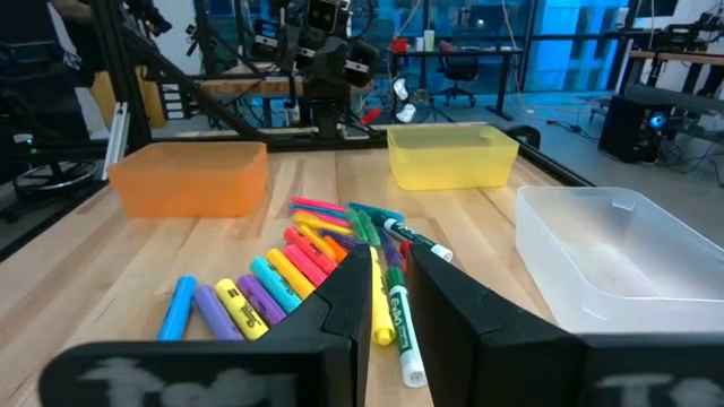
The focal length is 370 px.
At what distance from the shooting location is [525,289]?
1.123ft

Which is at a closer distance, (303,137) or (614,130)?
(303,137)

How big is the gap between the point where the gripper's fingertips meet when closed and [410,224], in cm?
35.3

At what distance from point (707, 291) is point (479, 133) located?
0.39 metres

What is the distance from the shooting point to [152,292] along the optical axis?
0.34 metres

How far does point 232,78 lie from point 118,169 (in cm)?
140.6

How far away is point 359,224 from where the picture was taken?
0.45m

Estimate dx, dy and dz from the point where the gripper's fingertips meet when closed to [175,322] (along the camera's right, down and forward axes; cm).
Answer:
(-16.1, 8.2, 19.1)

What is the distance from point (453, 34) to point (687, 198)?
299.3 centimetres

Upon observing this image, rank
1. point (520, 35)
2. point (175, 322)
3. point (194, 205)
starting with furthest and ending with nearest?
1. point (520, 35)
2. point (194, 205)
3. point (175, 322)

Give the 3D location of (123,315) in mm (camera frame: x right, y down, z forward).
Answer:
(-205, 101, 318)

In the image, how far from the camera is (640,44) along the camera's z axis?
130.98 inches

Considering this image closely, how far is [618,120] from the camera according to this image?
10.341 feet

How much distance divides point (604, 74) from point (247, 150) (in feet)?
18.65

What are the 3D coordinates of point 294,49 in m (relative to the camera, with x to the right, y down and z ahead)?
(-0.090, -0.212, 0.514)

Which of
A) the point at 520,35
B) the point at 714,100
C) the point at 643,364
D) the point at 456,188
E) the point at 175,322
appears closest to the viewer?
the point at 643,364

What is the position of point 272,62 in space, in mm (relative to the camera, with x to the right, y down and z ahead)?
(-132, -210, 558)

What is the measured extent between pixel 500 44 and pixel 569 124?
4.299 feet

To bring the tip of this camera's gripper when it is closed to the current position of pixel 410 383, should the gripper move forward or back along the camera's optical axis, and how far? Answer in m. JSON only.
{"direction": "forward", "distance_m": 0.143}

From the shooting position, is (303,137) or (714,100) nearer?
(303,137)

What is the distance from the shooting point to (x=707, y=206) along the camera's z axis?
2.33m

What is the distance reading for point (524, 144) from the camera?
708mm

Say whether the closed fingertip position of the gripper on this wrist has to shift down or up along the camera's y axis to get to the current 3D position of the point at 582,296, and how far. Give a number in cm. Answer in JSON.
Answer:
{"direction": "down", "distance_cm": 5.2}

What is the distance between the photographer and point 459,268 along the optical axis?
375mm

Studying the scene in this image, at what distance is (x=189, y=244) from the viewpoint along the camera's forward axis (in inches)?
16.62

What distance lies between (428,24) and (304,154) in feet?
13.74

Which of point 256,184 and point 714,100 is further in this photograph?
point 714,100
